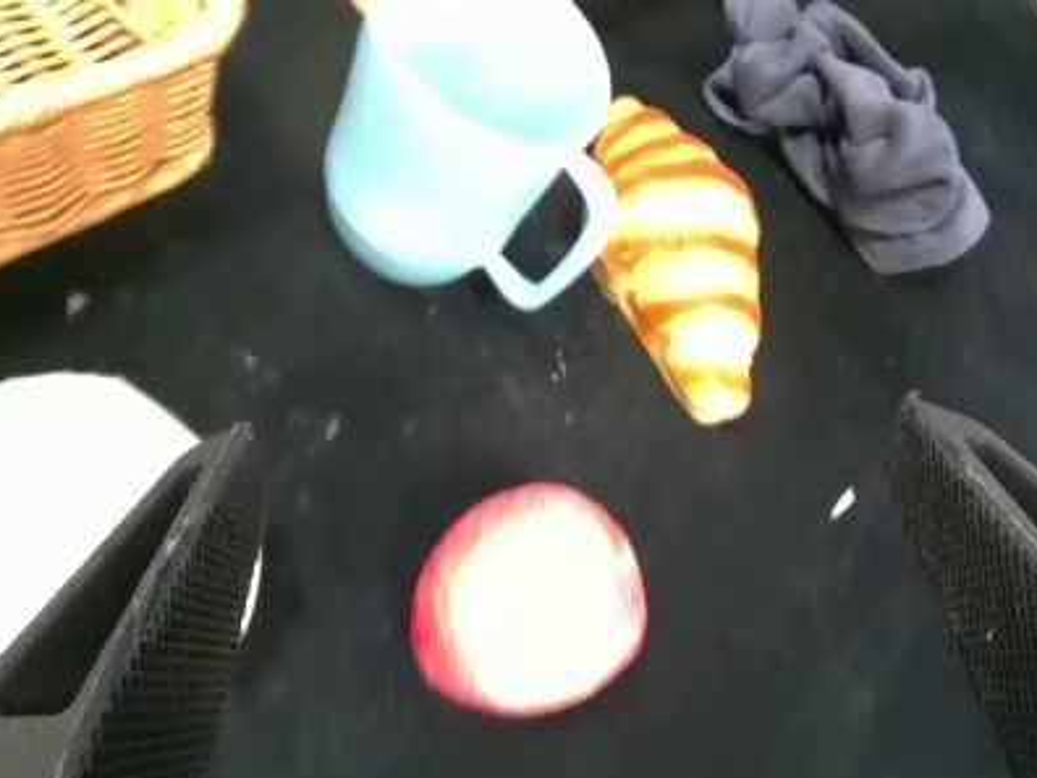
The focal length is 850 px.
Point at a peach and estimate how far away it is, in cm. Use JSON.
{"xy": [530, 601], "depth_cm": 23.4}
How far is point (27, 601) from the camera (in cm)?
20.8
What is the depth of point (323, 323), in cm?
30.2
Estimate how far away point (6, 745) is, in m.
0.07
